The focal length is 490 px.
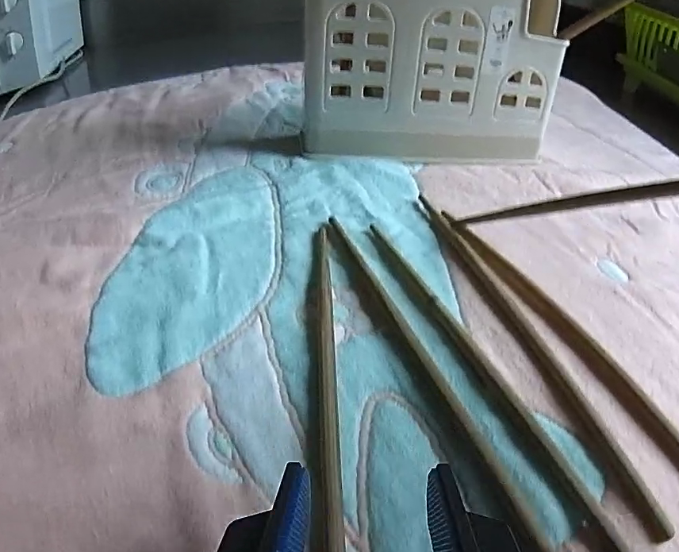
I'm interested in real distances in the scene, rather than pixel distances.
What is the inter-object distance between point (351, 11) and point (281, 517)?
0.295 meters

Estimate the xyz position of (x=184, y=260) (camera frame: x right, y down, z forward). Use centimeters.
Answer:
(-8.3, -1.0, 25.4)

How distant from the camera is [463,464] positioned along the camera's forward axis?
166 mm

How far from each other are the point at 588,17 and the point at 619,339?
0.791 feet

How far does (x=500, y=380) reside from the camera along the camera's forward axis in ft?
0.626

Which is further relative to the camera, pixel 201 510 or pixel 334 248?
pixel 334 248

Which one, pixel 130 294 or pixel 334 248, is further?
pixel 334 248

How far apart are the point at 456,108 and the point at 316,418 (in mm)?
249

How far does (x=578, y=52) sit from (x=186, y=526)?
1206mm

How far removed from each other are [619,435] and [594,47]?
1.075 m

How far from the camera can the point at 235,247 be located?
0.264 meters

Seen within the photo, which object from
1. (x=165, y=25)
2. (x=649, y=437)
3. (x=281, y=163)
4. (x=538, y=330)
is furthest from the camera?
(x=165, y=25)

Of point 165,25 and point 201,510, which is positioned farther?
point 165,25

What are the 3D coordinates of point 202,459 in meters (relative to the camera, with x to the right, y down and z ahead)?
(-0.051, 0.065, 0.165)

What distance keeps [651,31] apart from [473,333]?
2.687 ft

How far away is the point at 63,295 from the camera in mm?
232

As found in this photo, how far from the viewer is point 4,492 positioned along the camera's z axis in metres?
0.144

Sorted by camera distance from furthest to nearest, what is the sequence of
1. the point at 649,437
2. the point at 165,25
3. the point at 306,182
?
1. the point at 165,25
2. the point at 306,182
3. the point at 649,437

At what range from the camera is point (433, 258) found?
10.37 inches

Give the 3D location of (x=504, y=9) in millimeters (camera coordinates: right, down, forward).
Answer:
(107, -186, 285)

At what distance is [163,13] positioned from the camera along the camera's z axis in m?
0.925

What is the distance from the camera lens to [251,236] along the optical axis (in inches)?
10.77

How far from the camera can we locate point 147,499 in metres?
0.149
